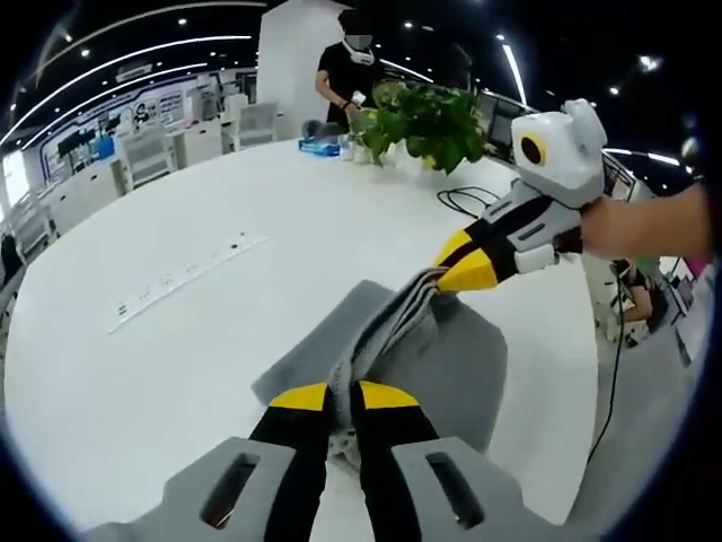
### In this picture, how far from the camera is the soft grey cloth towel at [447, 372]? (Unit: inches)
The depth is 7.7in.

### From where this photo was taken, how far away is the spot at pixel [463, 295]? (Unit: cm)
It's roughly 30.7cm from the lens.

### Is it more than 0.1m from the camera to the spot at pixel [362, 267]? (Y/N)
Y

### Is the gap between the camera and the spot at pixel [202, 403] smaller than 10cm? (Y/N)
N

